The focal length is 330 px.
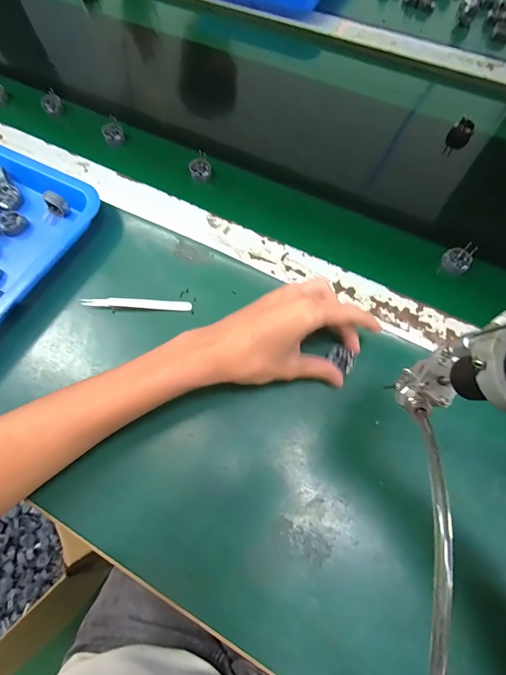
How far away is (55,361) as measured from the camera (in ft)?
1.076

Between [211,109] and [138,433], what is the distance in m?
1.347

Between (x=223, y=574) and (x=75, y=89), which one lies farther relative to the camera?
(x=75, y=89)

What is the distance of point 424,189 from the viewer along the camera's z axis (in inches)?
41.87

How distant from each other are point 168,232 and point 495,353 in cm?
34.0

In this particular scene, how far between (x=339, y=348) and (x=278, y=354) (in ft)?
0.283

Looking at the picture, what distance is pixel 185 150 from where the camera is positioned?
0.503m

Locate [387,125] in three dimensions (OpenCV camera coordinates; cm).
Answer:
(41.6, -65.7, 102.2)

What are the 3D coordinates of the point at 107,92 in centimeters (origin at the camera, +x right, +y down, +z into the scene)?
(-51.3, -86.5, 116.1)

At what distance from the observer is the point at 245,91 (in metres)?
1.161

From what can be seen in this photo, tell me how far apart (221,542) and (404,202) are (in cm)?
117.7

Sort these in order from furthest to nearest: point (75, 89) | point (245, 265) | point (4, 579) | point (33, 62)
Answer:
point (75, 89) → point (33, 62) → point (4, 579) → point (245, 265)

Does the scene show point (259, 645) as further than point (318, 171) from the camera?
No

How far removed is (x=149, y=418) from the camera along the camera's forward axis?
0.310m

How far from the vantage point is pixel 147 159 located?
504mm

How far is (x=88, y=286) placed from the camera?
36.7 centimetres

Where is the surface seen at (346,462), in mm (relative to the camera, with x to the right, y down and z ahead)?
(84, 112, 296)

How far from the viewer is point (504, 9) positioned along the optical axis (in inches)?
20.88

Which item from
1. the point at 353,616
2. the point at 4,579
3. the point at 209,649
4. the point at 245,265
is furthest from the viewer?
the point at 4,579

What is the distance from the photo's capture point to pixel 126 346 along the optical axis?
13.38 inches

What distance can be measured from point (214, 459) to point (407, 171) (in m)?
1.133

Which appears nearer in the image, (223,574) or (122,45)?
(223,574)

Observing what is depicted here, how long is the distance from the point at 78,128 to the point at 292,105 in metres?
0.845
